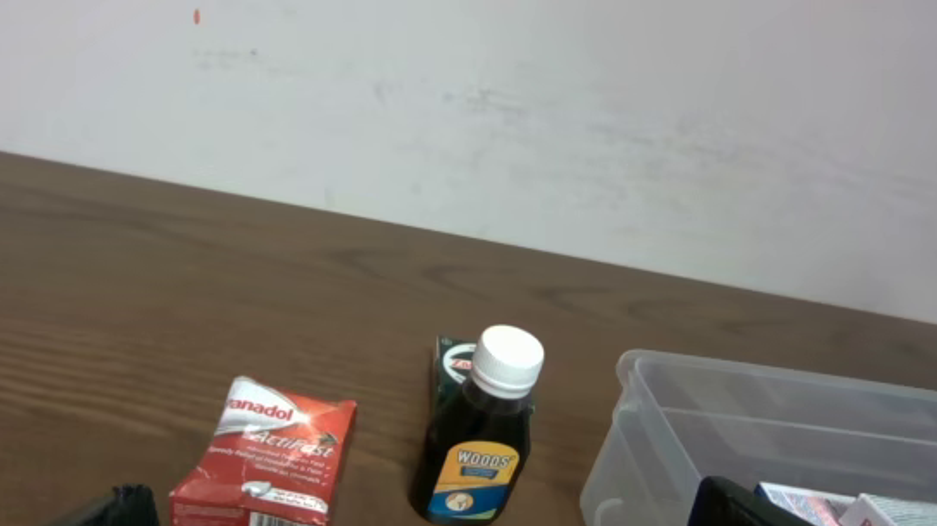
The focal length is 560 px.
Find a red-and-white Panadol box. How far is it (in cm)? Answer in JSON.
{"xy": [252, 499], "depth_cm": 24.6}
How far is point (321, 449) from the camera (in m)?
0.274
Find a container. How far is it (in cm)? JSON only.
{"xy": [749, 423], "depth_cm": 31.7}
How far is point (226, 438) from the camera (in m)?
0.266
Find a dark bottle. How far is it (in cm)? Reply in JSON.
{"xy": [478, 432], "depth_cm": 25.8}
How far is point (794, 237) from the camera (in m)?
0.609
